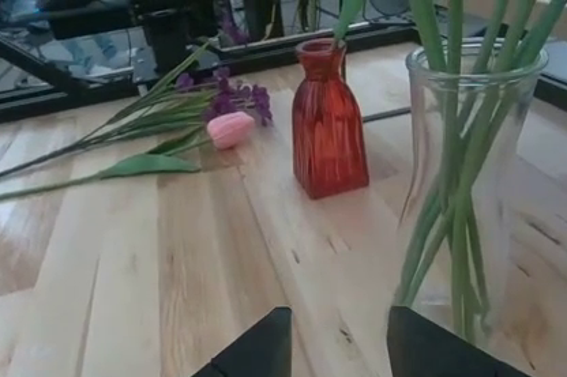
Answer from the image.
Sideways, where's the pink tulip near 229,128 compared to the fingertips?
Left: 80 millimetres
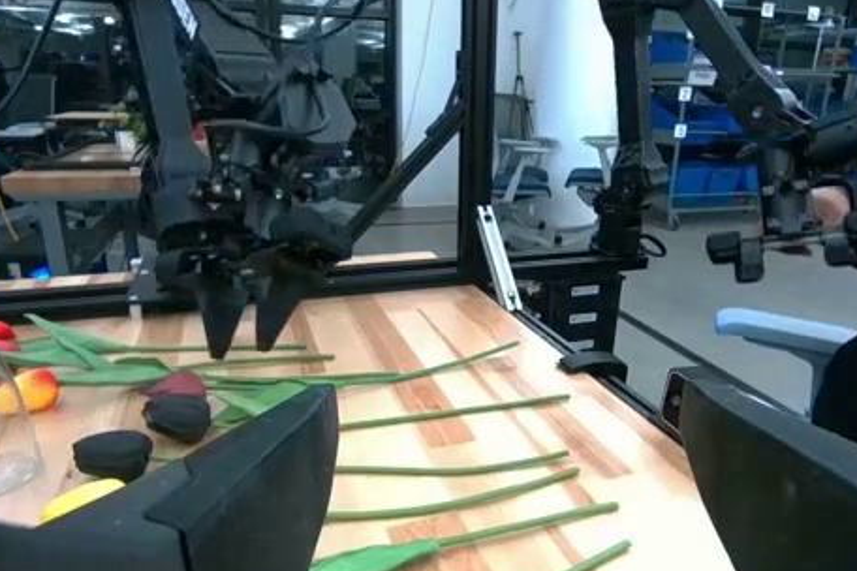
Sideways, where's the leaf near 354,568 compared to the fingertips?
Left: 72 millimetres
